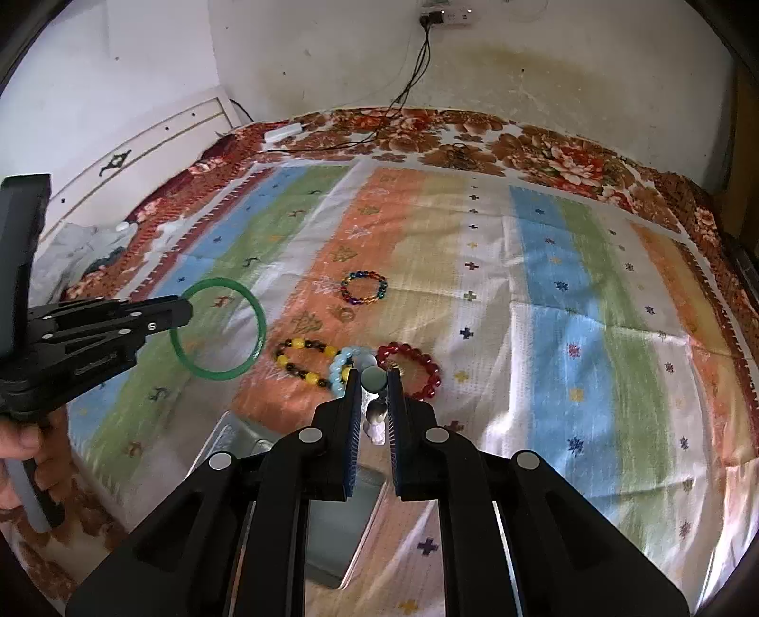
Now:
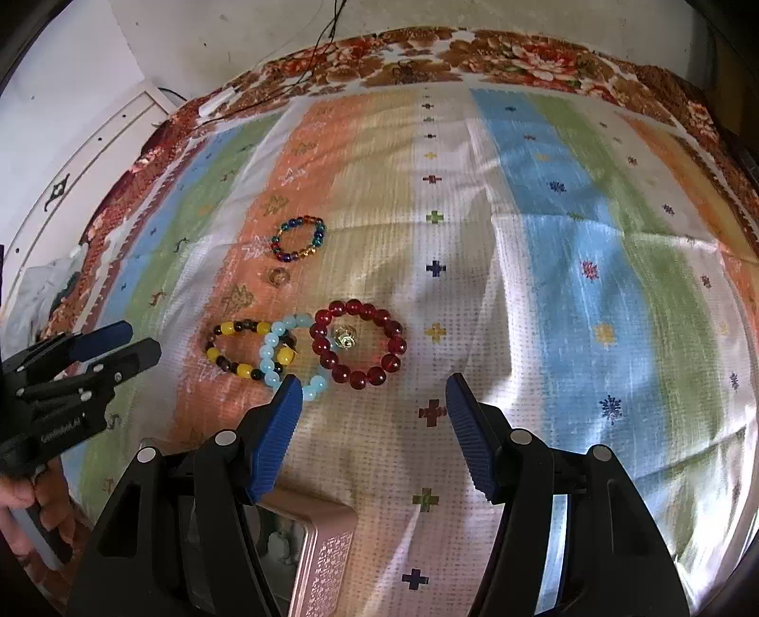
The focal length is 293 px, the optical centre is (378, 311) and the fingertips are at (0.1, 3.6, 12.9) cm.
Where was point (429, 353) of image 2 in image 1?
[455, 389]
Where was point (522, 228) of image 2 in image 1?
[530, 314]
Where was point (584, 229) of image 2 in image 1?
[575, 321]
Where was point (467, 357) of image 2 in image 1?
[480, 396]
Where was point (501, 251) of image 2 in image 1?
[513, 329]
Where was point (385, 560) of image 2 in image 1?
[407, 530]
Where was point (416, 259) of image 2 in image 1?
[454, 324]
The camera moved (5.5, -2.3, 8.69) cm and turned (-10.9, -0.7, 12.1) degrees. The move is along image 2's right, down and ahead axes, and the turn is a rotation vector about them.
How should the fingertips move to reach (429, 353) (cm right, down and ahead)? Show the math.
Match in image 1: (455, 389)
Lens distortion: too large to triangulate
Depth: about 20.4 cm
Right of the camera = (x - centre x) * depth / focal length = (429 - 378) * 20.4 / 293 = 3.6 cm
Down from the camera = (y - centre y) * depth / focal length = (353 - 311) * 20.4 / 293 = 2.9 cm
From the fingertips = (right, down, depth) - fingertips = (3.6, 2.9, 20.4) - (0.1, 3.6, 12.9) = (3.5, -0.7, 7.5) cm
Between the fingers? no
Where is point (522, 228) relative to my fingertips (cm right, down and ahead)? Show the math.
Match in image 1: (530, 314)
Lens distortion: too large to triangulate
Depth: about 23.4 cm
Right of the camera: about 13.0 cm
Down from the camera: about -7.5 cm
From the fingertips = (right, down, depth) - fingertips = (13.0, -7.5, 23.4) - (0.1, 3.6, 12.9) = (12.9, -11.1, 10.5) cm
Between the fingers? no
